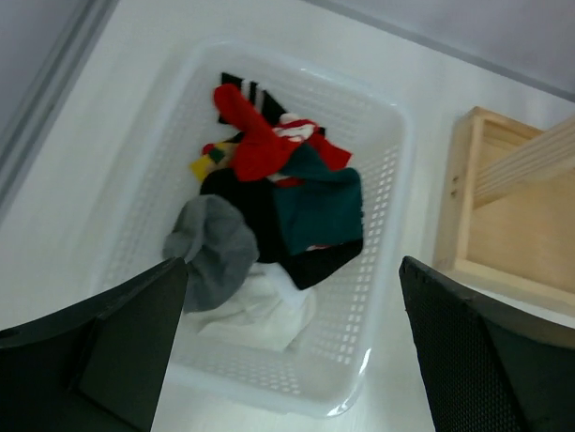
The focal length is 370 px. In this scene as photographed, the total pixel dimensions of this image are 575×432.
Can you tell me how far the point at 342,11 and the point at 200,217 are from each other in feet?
1.405

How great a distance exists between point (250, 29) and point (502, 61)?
421mm

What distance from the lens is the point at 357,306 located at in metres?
0.369

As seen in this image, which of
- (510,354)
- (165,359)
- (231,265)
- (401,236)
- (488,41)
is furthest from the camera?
(488,41)

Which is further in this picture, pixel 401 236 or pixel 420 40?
pixel 420 40

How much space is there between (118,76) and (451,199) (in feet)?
1.553

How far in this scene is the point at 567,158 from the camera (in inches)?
13.42

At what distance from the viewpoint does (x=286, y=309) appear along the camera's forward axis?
422 mm

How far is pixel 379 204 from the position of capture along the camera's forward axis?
1.335 ft

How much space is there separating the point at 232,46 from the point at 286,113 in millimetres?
98

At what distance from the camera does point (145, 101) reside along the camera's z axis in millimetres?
480

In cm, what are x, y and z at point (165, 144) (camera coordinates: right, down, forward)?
(-12.4, -7.3, 37.3)

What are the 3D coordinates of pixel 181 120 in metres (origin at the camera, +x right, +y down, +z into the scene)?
(-0.113, -0.102, 0.392)

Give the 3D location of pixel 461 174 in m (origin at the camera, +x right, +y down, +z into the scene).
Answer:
(0.233, -0.056, 0.490)

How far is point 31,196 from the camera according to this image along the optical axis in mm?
423

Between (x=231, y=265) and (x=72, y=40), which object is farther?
(x=72, y=40)

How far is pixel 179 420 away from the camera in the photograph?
38.8 cm

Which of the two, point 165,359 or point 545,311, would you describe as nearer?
point 165,359

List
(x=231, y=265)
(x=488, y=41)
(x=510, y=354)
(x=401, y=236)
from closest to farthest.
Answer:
(x=510, y=354), (x=231, y=265), (x=401, y=236), (x=488, y=41)

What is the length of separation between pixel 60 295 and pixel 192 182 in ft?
0.628

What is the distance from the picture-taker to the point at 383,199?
40.2 cm

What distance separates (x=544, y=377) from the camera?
0.062 m

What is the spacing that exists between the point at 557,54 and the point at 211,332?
0.660m
